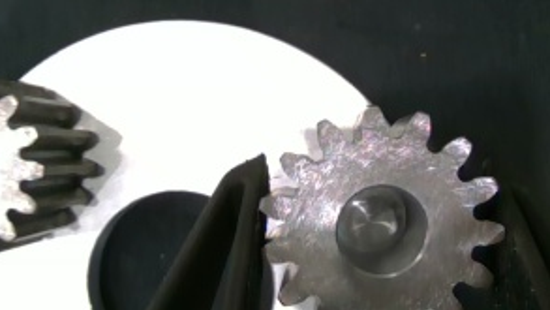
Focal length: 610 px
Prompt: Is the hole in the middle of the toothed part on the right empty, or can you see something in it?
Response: It isn't empty, there's a rounded metal piece visible inside it.

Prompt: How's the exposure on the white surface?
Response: It's very bright and looks blown out, with almost no detail.

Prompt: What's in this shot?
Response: Two metal gears, one at the left edge and one on the right, with a white round surface, a dark round shape and black gripper fingers against a dark background.

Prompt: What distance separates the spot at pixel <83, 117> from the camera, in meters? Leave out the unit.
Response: 0.164

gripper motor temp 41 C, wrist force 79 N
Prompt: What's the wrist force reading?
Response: Wrist force is 79 N.

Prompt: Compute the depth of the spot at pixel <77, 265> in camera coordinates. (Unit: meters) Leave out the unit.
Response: 0.166

